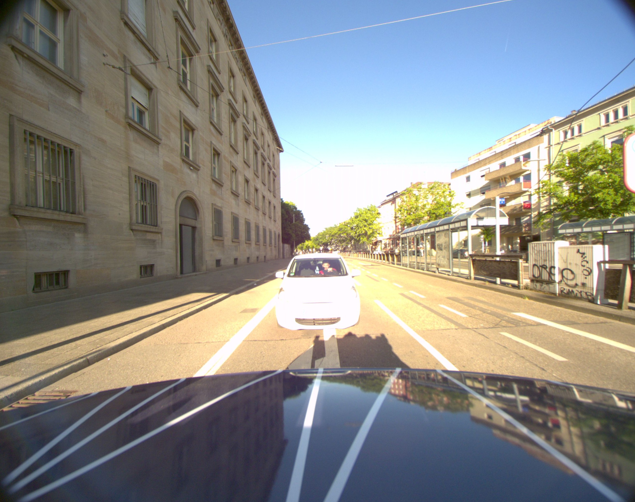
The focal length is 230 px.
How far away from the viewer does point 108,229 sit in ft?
26.8

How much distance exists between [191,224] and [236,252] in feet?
21.6

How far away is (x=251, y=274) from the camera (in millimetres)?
15793

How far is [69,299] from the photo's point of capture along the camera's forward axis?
22.3ft

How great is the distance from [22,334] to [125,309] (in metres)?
2.00

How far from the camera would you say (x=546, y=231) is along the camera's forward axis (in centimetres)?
2816

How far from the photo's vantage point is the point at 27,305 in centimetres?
588

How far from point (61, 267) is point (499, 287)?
13813 millimetres

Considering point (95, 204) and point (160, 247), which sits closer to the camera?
point (95, 204)

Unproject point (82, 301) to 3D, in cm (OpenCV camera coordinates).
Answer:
(-723, 154, 718)

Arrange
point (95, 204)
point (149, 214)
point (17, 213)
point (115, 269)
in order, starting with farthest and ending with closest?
point (149, 214) → point (115, 269) → point (95, 204) → point (17, 213)

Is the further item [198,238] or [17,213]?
[198,238]

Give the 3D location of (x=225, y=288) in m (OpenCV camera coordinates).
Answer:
(-3.99, 1.64, 10.04)

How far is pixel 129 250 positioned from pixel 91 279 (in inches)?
68.0

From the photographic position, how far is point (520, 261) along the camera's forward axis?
6.78m

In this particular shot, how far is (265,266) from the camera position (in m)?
22.6

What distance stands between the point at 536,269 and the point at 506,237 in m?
34.6

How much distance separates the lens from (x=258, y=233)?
85.6 ft

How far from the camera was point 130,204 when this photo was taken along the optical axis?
9.03 meters

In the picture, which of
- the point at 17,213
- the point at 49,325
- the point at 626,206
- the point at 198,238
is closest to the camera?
the point at 49,325

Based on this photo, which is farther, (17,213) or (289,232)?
(289,232)

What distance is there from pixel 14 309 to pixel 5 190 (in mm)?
2811

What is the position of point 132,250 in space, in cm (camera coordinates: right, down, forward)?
(-725, -3, 910)
